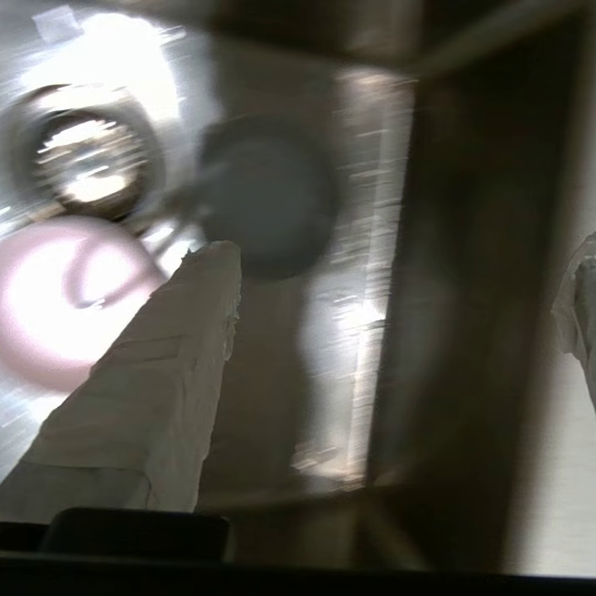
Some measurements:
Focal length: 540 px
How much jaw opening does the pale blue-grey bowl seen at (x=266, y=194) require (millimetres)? 110 mm
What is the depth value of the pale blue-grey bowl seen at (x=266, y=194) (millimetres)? 408 mm
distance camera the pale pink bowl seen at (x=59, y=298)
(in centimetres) 37.2 cm
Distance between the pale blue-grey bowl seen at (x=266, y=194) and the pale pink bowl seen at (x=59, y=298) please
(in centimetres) 16.4 cm
